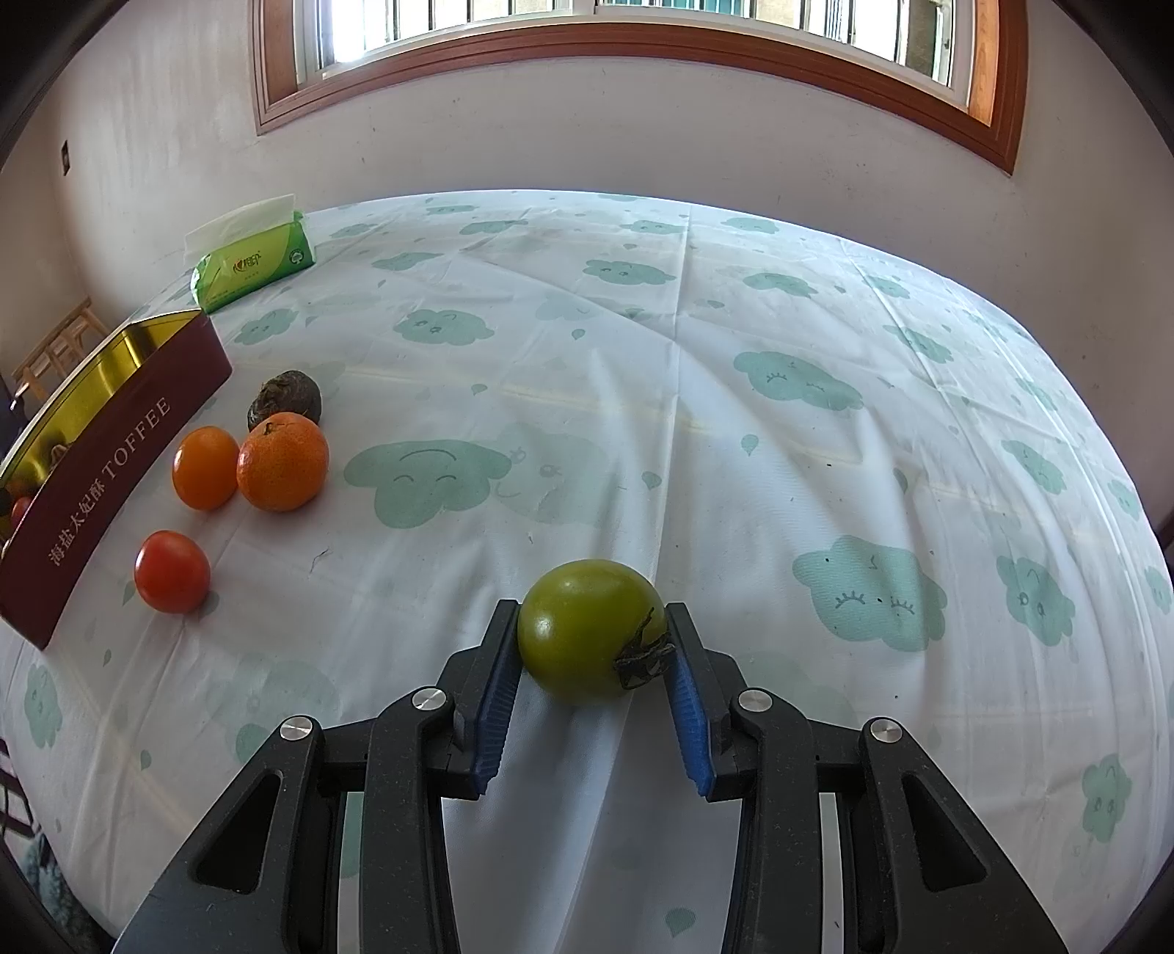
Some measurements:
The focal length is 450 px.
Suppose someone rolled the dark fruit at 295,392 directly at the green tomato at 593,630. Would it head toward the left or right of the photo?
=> Right
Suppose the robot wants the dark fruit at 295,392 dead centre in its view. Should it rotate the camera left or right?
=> Left
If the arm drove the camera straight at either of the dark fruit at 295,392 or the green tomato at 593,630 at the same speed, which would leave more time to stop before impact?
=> The dark fruit
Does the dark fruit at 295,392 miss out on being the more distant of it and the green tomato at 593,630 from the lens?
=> No
